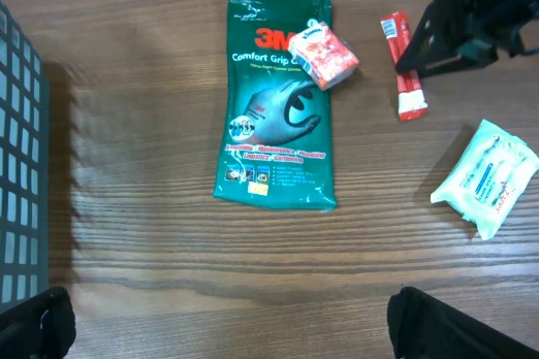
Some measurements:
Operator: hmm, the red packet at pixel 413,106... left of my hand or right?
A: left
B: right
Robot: B
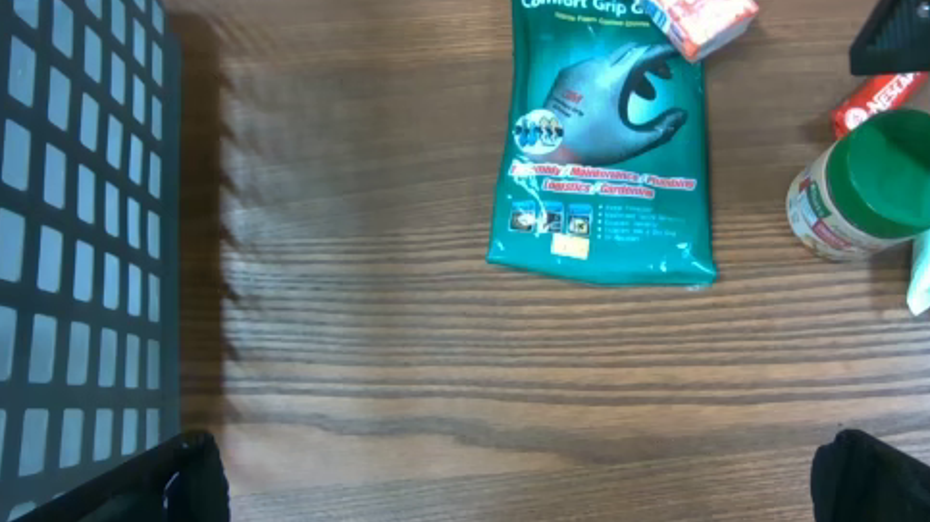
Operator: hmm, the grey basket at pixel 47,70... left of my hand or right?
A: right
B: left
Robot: B
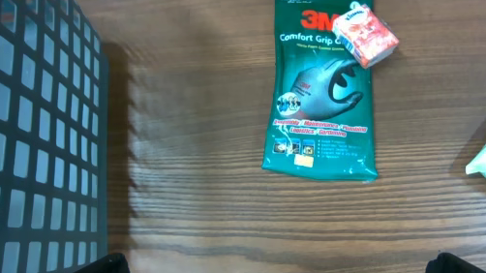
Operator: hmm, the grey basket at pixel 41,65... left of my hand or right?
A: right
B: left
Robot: B
